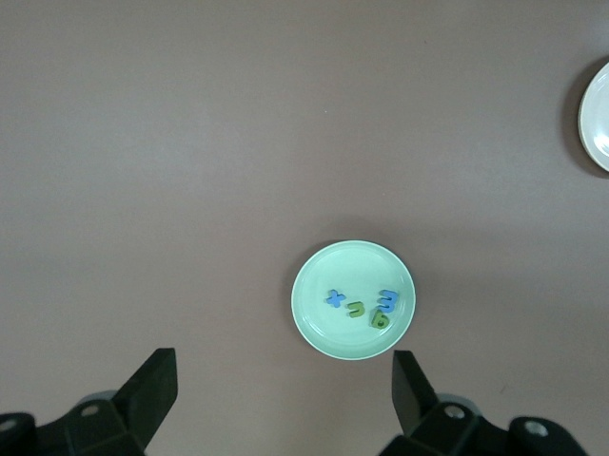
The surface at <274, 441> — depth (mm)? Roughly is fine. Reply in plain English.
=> Roughly 650 mm.
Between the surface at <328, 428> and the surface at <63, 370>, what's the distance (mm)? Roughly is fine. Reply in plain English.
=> About 470 mm.
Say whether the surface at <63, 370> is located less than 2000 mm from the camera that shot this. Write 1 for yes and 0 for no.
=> 1
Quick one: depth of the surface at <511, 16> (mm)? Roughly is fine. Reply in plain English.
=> Roughly 568 mm from the viewpoint.
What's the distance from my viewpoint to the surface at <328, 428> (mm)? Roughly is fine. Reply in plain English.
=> About 648 mm from the camera.
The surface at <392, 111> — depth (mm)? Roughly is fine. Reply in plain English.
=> It's roughly 582 mm from the lens.
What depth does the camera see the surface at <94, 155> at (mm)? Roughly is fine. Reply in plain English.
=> Close to 581 mm.
